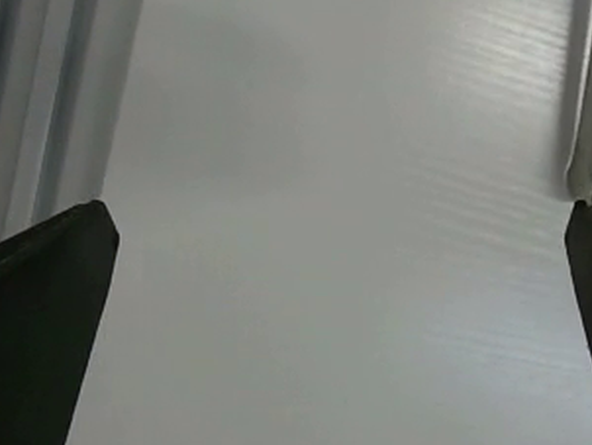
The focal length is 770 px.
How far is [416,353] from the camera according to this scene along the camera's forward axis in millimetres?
348

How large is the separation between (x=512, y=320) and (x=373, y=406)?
0.241 ft

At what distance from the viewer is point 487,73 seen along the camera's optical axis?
0.31m

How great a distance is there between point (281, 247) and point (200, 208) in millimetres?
38

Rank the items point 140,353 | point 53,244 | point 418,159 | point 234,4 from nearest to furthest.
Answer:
point 53,244
point 234,4
point 418,159
point 140,353

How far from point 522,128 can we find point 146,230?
0.16 m

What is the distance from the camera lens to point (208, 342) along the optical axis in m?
0.34

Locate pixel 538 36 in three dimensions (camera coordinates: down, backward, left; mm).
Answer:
(-77, -304, -100)

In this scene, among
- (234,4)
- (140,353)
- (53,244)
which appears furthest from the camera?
(140,353)

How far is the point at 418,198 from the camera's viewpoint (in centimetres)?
32.5

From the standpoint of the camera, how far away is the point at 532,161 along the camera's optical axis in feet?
1.05

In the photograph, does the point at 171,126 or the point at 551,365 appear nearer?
the point at 171,126

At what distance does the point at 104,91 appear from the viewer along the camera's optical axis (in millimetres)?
312

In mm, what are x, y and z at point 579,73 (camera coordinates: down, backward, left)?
(-62, -309, -119)

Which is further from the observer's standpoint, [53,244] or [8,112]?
[8,112]

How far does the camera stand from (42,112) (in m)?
0.32

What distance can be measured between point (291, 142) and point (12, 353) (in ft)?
0.70

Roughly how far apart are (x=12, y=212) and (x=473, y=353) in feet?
0.68

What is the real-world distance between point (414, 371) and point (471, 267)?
54 millimetres

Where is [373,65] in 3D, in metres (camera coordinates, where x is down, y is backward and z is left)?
(-0.064, -0.308, -0.032)

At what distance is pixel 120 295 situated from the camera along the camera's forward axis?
13.26 inches

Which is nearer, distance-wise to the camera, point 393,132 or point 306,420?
point 393,132

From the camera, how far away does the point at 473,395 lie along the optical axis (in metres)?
0.35
